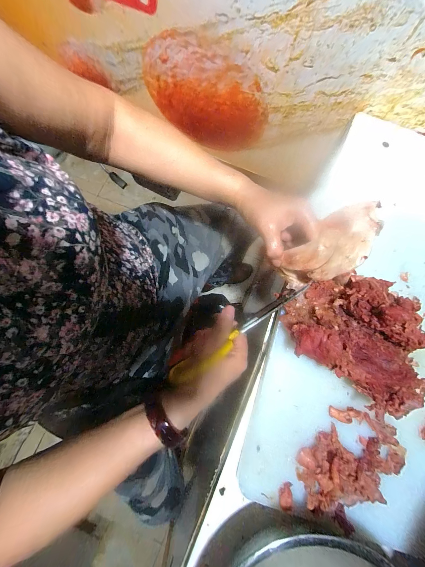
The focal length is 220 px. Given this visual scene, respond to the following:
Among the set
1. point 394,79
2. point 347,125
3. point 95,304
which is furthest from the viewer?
point 347,125

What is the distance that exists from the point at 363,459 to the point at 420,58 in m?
0.633

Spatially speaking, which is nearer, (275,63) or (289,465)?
(289,465)

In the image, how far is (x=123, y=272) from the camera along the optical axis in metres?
0.339

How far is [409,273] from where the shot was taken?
1.212 feet

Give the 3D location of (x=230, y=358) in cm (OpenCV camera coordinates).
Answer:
(2.2, 9.2, 27.0)

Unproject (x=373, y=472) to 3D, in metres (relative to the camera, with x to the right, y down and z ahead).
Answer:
(0.223, 0.261, 0.305)

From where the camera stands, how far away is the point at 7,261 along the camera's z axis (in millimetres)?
155

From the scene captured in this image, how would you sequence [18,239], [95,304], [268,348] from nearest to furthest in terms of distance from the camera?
[18,239] < [95,304] < [268,348]

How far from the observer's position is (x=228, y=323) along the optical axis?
0.285 meters

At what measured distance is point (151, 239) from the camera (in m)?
0.435

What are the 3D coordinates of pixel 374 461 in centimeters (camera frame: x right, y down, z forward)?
(22.7, 24.9, 30.8)

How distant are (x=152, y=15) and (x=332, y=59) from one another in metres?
0.380

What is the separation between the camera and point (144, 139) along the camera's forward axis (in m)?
0.284

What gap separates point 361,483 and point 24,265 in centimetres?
46.7

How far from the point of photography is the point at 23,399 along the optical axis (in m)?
0.177

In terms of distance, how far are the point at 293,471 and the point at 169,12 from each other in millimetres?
842

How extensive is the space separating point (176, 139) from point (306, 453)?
46.7 centimetres

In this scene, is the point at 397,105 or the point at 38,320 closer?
the point at 38,320

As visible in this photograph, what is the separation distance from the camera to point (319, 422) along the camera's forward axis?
0.319 metres

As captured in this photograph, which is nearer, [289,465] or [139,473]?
[289,465]

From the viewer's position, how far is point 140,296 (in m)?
0.357

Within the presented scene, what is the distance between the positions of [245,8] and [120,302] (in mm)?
558
